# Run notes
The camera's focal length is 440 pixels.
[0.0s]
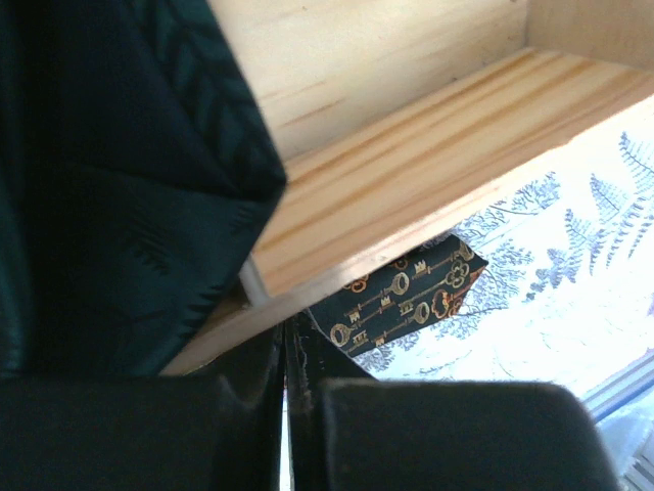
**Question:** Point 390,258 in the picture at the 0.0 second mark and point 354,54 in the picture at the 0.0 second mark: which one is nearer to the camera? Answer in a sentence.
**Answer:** Of point 390,258 in the picture at the 0.0 second mark and point 354,54 in the picture at the 0.0 second mark, the shallower in depth is point 390,258 in the picture at the 0.0 second mark.

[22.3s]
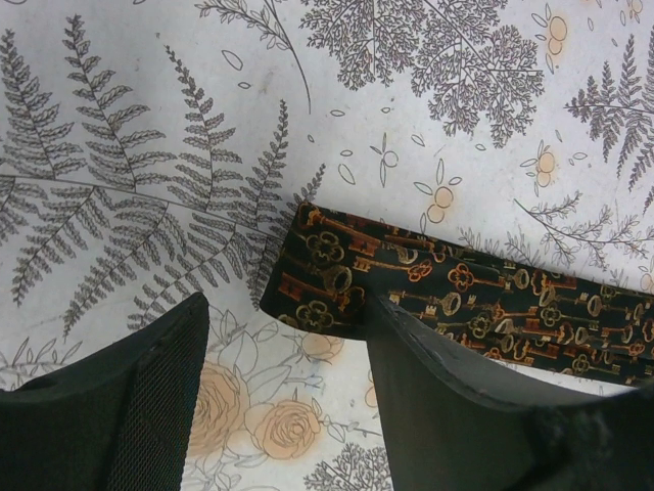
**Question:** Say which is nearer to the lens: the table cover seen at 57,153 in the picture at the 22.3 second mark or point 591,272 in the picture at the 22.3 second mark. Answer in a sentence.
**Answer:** Comparing how far the table cover seen at 57,153 in the picture at the 22.3 second mark and point 591,272 in the picture at the 22.3 second mark are from the camera, the nearer is the table cover seen at 57,153 in the picture at the 22.3 second mark.

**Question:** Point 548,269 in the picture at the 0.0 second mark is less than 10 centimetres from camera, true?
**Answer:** No

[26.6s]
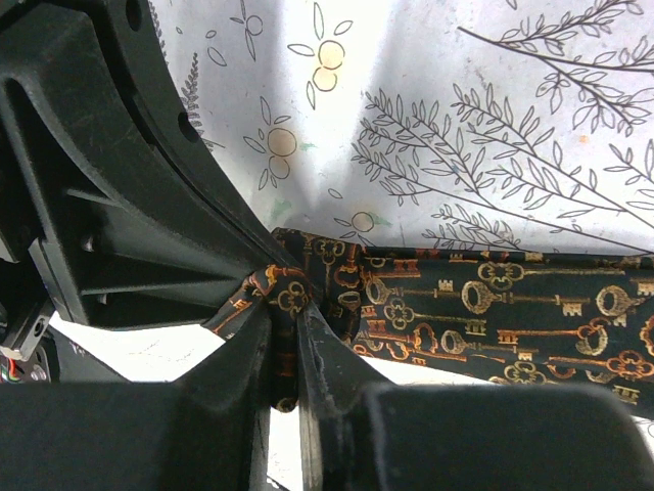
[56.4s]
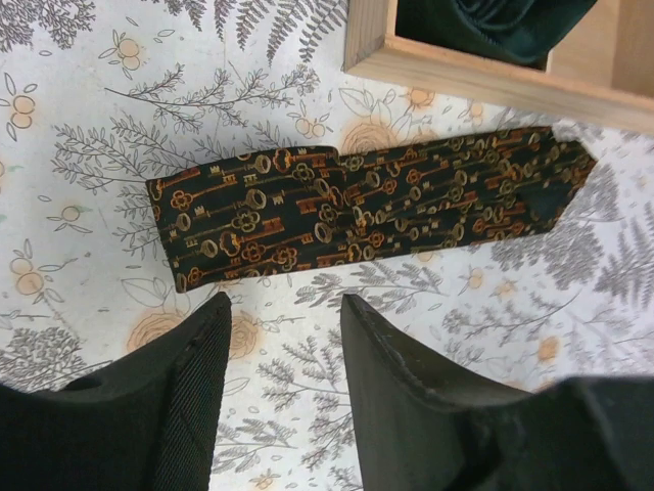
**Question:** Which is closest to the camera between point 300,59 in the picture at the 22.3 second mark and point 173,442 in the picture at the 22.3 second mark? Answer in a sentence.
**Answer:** Looking at point 300,59 in the picture at the 22.3 second mark and point 173,442 in the picture at the 22.3 second mark, what sits nearer the lens is point 173,442 in the picture at the 22.3 second mark.

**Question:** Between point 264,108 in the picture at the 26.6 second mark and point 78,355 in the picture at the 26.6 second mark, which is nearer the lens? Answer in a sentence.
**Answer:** In the depth comparison of point 78,355 in the picture at the 26.6 second mark and point 264,108 in the picture at the 26.6 second mark, the closer one is point 264,108 in the picture at the 26.6 second mark.

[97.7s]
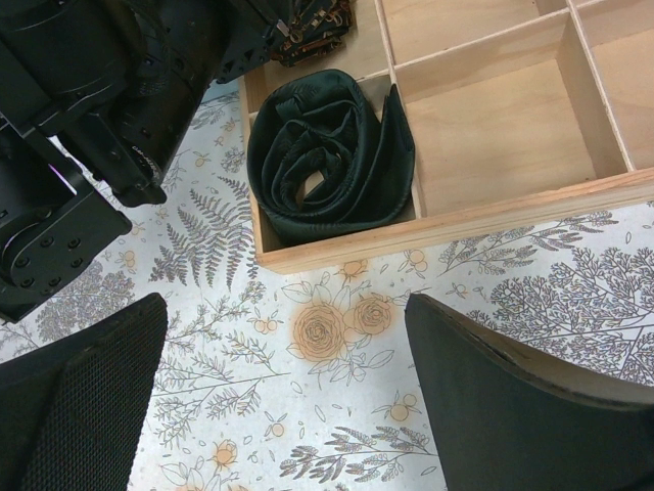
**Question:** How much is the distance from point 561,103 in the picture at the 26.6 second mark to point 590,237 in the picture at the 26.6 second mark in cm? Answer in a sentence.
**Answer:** Between point 561,103 in the picture at the 26.6 second mark and point 590,237 in the picture at the 26.6 second mark, the distance is 4.0 centimetres.

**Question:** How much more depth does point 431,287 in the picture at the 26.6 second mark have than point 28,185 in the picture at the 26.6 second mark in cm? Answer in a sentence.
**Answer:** Seen from the camera, point 431,287 in the picture at the 26.6 second mark lies further off than point 28,185 in the picture at the 26.6 second mark by about 5.9 centimetres.

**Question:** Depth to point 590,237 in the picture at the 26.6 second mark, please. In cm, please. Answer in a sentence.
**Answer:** Point 590,237 in the picture at the 26.6 second mark is at a depth of 13.5 centimetres.

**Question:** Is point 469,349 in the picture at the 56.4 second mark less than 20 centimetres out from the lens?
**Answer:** No

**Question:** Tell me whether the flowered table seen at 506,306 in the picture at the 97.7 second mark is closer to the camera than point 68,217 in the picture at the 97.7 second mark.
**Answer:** No

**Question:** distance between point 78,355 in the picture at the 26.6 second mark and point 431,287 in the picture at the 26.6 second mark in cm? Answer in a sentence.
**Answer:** The actual distance between point 78,355 in the picture at the 26.6 second mark and point 431,287 in the picture at the 26.6 second mark is close to 28.0 centimetres.

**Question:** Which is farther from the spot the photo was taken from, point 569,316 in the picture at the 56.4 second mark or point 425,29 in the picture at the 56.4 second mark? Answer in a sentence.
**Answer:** Between point 425,29 in the picture at the 56.4 second mark and point 569,316 in the picture at the 56.4 second mark, the one that lies farther from the camera is point 569,316 in the picture at the 56.4 second mark.

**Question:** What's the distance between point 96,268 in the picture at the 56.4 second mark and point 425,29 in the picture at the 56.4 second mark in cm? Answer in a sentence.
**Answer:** From point 96,268 in the picture at the 56.4 second mark to point 425,29 in the picture at the 56.4 second mark it is 22.0 centimetres.

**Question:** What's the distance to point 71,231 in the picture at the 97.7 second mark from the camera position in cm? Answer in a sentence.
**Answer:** The z-distance from the camera to point 71,231 in the picture at the 97.7 second mark is 19.7 centimetres.

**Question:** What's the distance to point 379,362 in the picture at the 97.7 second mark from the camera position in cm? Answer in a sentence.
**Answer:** The estimated depth of point 379,362 in the picture at the 97.7 second mark from the camera is 31.0 centimetres.

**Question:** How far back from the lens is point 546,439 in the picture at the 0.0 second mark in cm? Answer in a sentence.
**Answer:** The distance from the camera to point 546,439 in the picture at the 0.0 second mark is 3.2 centimetres.

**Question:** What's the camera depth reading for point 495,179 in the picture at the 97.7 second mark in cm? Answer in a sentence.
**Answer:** The photo places point 495,179 in the picture at the 97.7 second mark at a depth of 31.2 centimetres.

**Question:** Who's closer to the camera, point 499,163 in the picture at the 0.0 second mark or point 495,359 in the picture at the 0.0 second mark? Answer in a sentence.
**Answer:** Between point 499,163 in the picture at the 0.0 second mark and point 495,359 in the picture at the 0.0 second mark, the one that comes first in depth is point 499,163 in the picture at the 0.0 second mark.

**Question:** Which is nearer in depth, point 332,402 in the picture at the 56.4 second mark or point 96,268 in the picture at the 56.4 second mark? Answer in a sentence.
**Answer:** Of point 332,402 in the picture at the 56.4 second mark and point 96,268 in the picture at the 56.4 second mark, the camera is closer to point 96,268 in the picture at the 56.4 second mark.

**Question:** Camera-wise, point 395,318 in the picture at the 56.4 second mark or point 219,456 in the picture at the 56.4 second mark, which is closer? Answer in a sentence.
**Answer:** Of point 395,318 in the picture at the 56.4 second mark and point 219,456 in the picture at the 56.4 second mark, the lower depth value goes to point 219,456 in the picture at the 56.4 second mark.

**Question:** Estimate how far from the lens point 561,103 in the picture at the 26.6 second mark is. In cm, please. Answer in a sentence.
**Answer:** Relative to the camera, point 561,103 in the picture at the 26.6 second mark sits at a depth of 12.6 centimetres.

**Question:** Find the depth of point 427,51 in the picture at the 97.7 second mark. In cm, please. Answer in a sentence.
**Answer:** The camera is separated from point 427,51 in the picture at the 97.7 second mark by 34.7 centimetres.

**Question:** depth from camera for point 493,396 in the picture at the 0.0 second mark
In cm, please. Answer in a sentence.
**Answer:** The camera is separated from point 493,396 in the picture at the 0.0 second mark by 3.4 centimetres.

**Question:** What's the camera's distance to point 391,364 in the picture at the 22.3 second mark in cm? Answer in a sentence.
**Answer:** The depth of point 391,364 in the picture at the 22.3 second mark is 11.2 centimetres.

